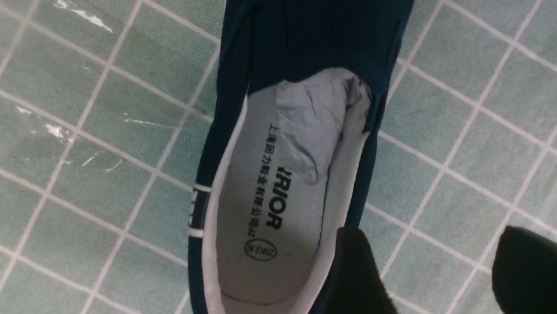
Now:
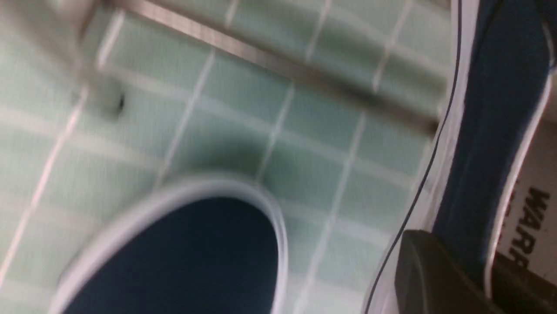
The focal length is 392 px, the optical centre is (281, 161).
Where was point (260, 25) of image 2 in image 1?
out of view
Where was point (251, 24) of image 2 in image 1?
out of view
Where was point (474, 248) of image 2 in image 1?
on the gripper
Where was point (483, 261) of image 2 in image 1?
on the gripper
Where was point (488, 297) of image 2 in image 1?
on the gripper
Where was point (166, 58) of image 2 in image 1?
out of view
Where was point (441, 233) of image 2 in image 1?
on the gripper
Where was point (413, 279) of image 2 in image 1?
on the gripper
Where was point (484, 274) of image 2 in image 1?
on the gripper
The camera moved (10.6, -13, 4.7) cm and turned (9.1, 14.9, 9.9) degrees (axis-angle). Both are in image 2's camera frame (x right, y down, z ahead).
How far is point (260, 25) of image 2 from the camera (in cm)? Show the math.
In image 1: out of view, so can't triangulate
Depth by eye ≈ 22.8 cm
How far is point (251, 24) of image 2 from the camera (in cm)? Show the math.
In image 1: out of view, so can't triangulate
Depth by eye ≈ 22.6 cm
